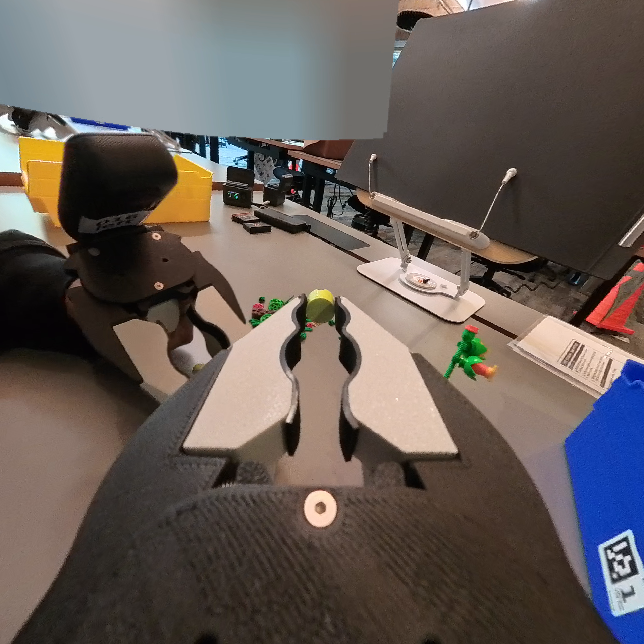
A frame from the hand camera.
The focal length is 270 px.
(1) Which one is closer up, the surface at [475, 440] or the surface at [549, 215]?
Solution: The closer one is the surface at [475, 440].
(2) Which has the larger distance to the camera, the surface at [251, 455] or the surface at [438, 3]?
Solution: The surface at [438, 3] sits farther back.
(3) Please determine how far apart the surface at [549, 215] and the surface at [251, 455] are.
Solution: Just about 406 mm.
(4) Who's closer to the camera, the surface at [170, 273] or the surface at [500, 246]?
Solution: Closer: the surface at [170, 273]
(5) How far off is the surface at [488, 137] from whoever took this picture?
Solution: 367 mm.
